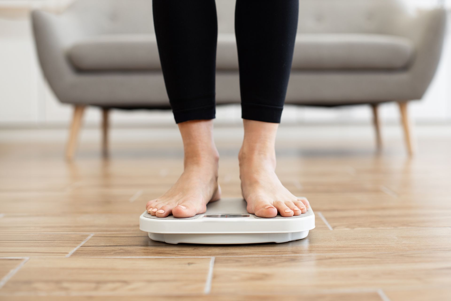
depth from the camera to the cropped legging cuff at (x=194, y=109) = 1.28 m.
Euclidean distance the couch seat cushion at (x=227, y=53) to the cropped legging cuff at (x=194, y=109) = 1.19 m.
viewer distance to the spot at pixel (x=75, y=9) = 2.95 m.
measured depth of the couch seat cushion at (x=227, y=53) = 2.43 m.
